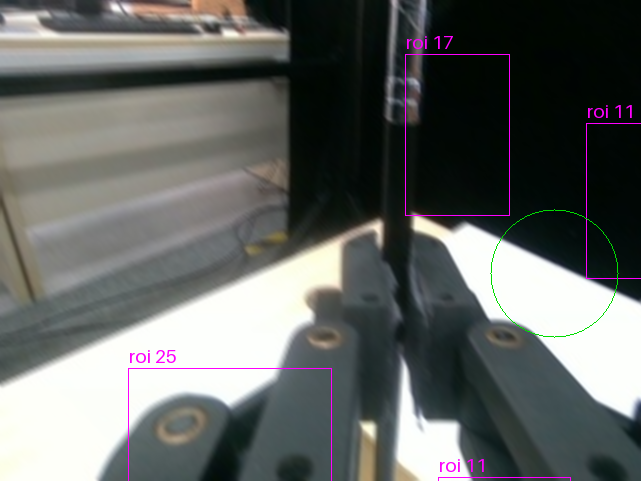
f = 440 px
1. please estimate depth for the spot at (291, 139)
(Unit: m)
1.31 metres
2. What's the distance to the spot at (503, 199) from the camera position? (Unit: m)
1.02 metres
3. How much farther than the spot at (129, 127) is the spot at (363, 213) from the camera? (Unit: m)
0.21 metres
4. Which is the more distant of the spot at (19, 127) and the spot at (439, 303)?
the spot at (19, 127)
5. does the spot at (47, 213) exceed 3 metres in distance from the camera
no
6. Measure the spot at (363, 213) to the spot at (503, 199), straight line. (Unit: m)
0.59 metres
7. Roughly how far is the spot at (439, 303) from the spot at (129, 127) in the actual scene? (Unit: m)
1.42 metres
